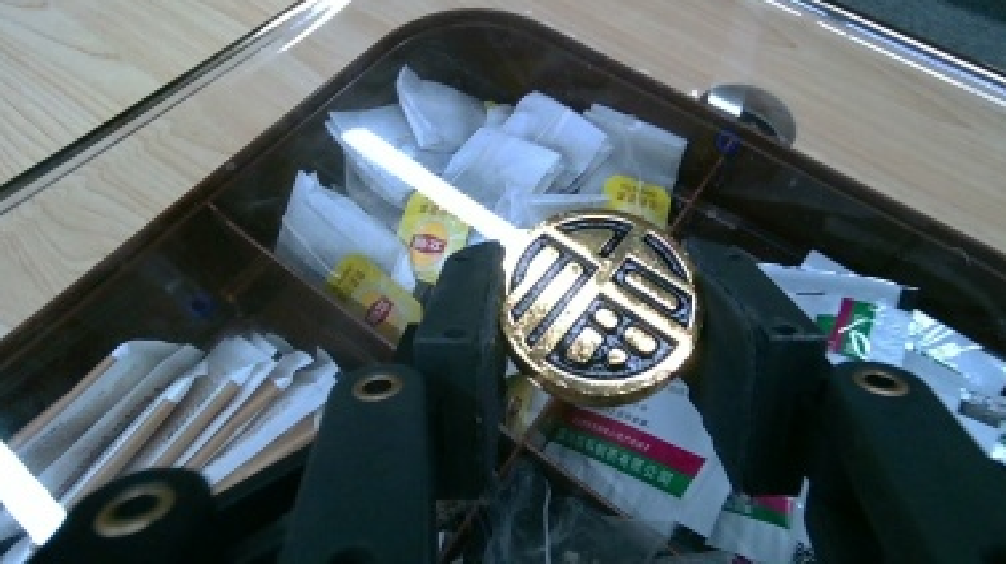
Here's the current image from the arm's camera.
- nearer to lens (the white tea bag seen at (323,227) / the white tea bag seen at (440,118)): white tea bag seen at (323,227)
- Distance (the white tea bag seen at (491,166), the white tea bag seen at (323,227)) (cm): 6.0
